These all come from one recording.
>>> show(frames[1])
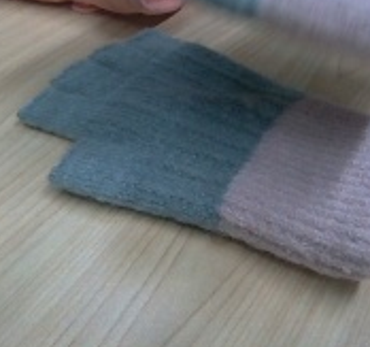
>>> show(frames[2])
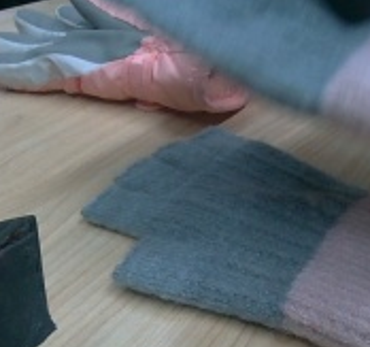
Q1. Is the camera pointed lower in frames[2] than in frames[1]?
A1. no

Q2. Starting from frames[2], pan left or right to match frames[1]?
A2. right

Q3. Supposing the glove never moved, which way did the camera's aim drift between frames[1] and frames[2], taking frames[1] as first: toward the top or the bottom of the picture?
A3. the top

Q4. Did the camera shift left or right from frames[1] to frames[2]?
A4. left

